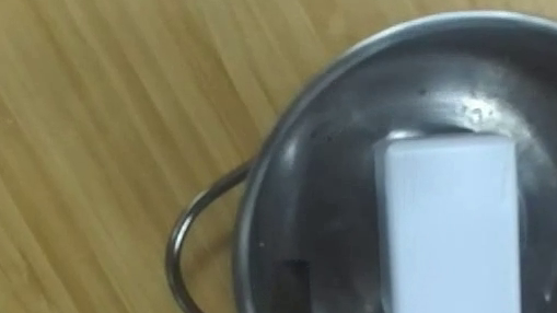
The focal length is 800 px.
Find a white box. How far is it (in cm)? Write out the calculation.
Location: (452, 238)
Edges: (384, 262), (520, 252)
Apparent span = √((520 − 384)² + (262 − 252)²) = 136 px
Real span ≈ 3.4 cm
Depth = focal length × real span ÷ apparent span = 800 × 3.4 ÷ 136 = 20.0 cm
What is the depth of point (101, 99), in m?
0.242
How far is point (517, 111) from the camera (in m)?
0.209
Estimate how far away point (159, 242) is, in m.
0.249
